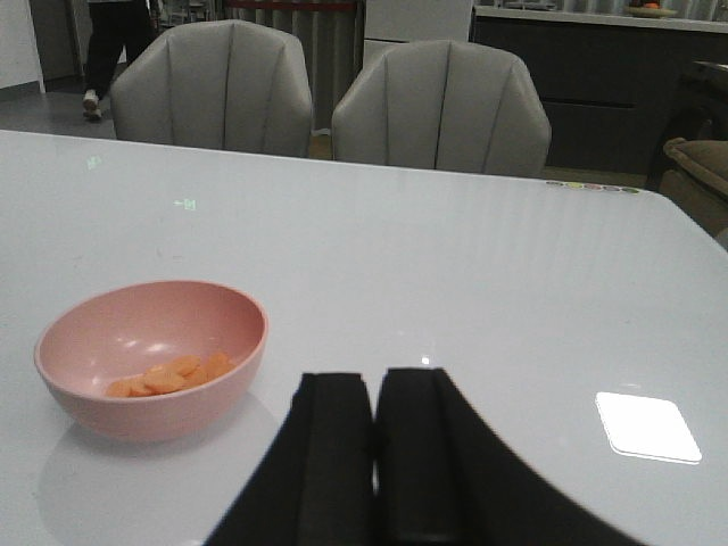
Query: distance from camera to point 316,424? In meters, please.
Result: 0.092 meters
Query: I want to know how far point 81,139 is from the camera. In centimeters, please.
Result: 94.4 centimeters
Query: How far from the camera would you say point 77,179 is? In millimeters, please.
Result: 767 millimeters
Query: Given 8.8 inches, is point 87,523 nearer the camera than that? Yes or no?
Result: no
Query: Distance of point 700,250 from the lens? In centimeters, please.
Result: 67.1 centimeters
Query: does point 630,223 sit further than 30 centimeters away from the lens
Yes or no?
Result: yes
